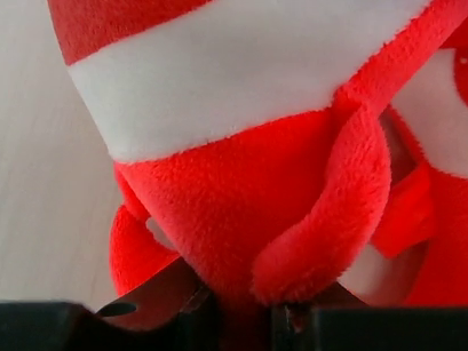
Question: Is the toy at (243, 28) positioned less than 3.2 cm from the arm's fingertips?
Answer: No

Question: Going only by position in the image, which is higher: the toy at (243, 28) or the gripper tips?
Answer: The toy at (243, 28)

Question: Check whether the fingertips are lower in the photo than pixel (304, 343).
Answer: No

